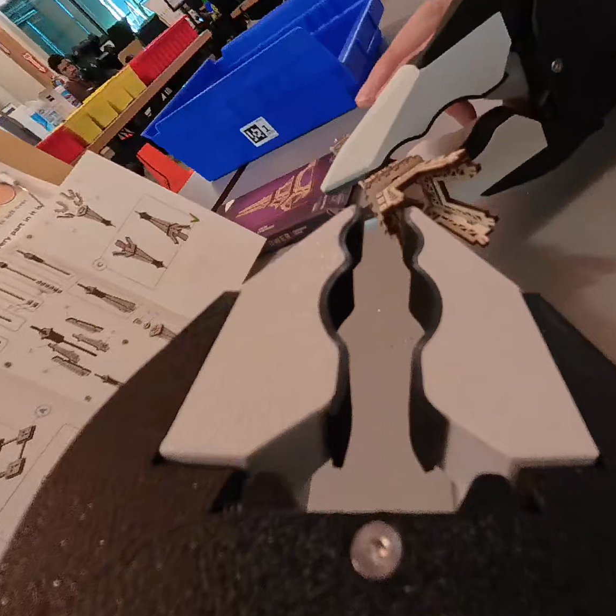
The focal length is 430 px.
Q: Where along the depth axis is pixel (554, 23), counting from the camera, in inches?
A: 5.9
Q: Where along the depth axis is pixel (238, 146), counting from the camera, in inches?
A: 21.8
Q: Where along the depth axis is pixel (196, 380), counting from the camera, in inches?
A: 3.2
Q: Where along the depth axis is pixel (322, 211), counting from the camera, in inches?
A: 13.1
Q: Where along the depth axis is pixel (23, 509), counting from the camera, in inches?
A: 12.3
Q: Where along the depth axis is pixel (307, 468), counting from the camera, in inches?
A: 3.0
